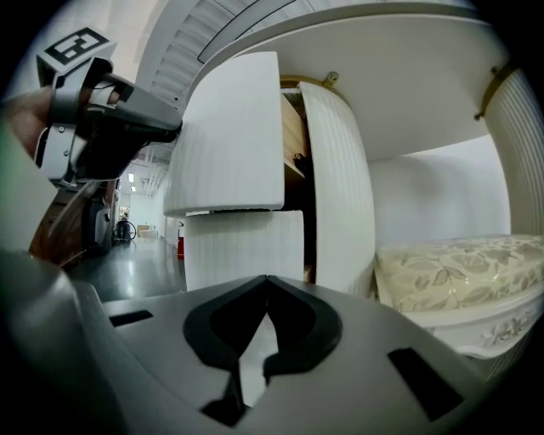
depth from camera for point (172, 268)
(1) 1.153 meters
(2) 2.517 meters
1
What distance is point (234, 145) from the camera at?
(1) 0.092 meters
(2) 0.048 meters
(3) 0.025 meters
1
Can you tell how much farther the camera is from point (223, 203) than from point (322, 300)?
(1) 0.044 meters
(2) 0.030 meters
2
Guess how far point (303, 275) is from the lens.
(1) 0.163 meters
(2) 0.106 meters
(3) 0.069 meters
2
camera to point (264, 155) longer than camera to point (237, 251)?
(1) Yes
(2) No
2
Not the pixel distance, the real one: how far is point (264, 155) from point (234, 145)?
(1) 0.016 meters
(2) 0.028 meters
2
